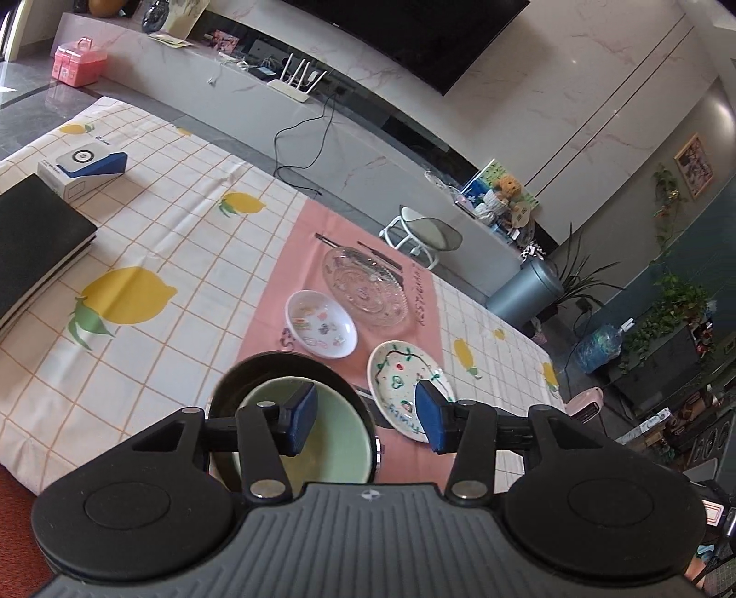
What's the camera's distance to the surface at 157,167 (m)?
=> About 0.409 m.
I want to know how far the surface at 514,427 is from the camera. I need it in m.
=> About 0.088 m.
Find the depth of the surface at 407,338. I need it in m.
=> About 0.509 m.
